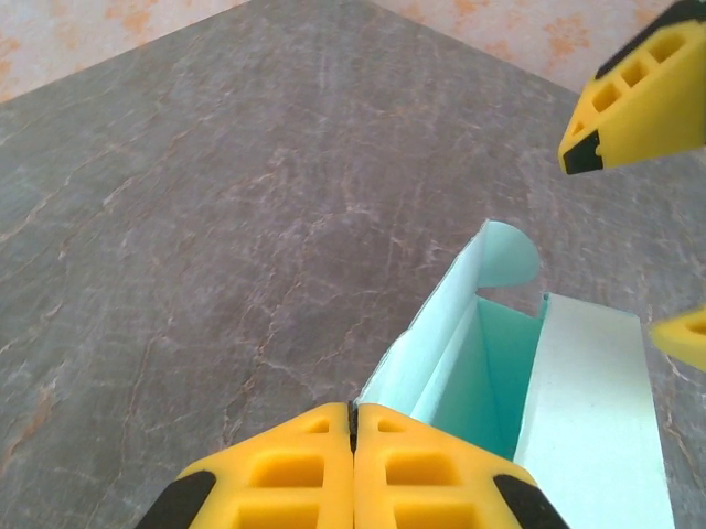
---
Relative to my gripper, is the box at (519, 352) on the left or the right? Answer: right
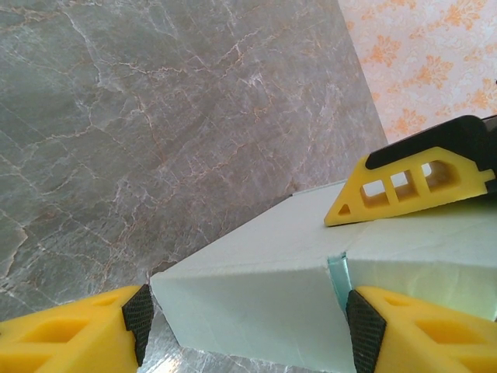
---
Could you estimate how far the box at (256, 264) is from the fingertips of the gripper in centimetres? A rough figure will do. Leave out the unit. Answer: 2
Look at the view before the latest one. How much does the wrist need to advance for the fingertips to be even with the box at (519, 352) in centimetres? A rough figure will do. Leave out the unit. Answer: 10
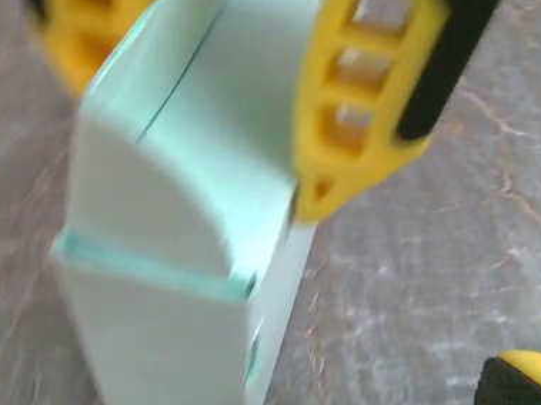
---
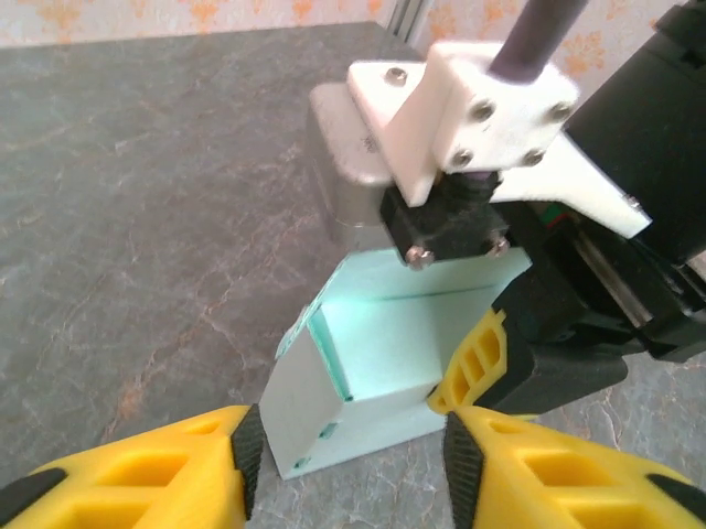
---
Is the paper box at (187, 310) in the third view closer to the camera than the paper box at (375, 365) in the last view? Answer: yep
